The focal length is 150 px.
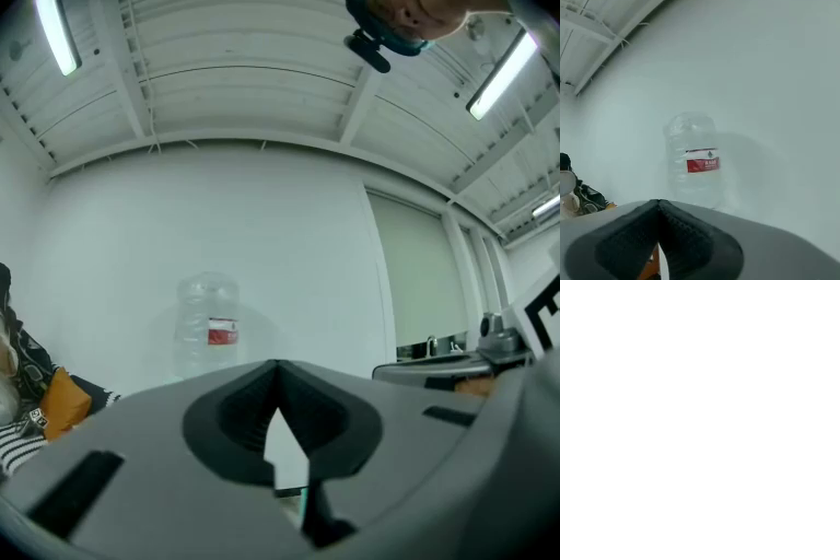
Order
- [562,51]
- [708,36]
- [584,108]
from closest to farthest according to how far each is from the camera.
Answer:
[708,36]
[562,51]
[584,108]

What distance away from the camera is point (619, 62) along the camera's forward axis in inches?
61.43

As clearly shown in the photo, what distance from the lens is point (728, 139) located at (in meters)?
0.854

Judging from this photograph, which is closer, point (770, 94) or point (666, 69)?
point (770, 94)

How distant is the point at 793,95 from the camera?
2.255ft

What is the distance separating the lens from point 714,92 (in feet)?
2.979

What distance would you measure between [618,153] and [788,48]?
1685 mm

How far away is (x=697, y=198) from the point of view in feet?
2.060

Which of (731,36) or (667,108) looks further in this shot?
(667,108)

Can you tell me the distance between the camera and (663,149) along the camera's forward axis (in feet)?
3.630

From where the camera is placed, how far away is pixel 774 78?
0.734m

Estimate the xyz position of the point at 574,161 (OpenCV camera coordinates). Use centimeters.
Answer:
(-236.0, 47.1, 215.2)

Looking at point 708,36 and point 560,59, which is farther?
point 560,59

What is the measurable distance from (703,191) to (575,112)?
3.123m

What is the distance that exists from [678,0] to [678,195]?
5.569 ft

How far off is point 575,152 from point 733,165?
2.870 metres

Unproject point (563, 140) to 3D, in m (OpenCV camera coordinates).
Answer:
(-2.537, 0.050, 2.018)

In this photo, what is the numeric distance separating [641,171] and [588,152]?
4.557 ft

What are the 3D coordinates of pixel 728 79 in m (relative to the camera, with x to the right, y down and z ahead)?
(0.182, -0.361, 0.865)

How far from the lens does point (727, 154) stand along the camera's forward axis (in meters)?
0.850

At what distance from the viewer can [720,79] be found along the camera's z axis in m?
0.888

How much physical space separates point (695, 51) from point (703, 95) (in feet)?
1.213

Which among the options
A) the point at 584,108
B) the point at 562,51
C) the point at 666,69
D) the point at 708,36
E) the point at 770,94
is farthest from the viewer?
the point at 584,108
